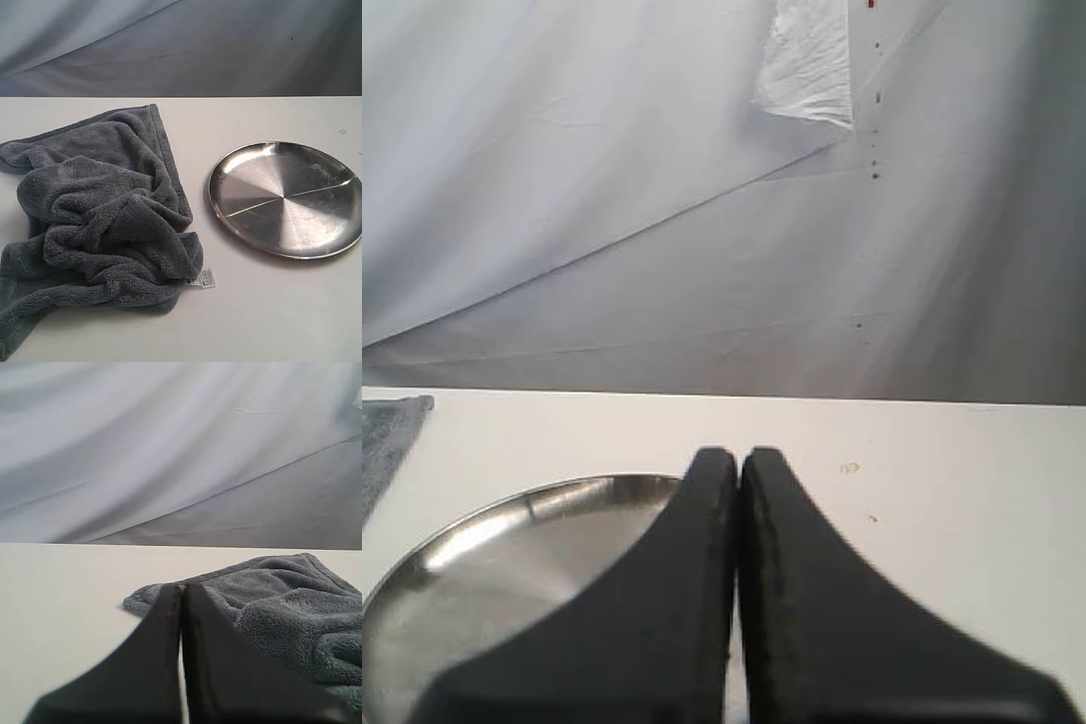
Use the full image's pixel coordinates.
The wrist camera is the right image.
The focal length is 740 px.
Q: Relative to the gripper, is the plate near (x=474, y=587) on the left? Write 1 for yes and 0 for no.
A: 1
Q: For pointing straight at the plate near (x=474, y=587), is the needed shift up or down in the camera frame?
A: Down
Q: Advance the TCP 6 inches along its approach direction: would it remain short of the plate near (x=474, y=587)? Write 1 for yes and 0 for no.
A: 1
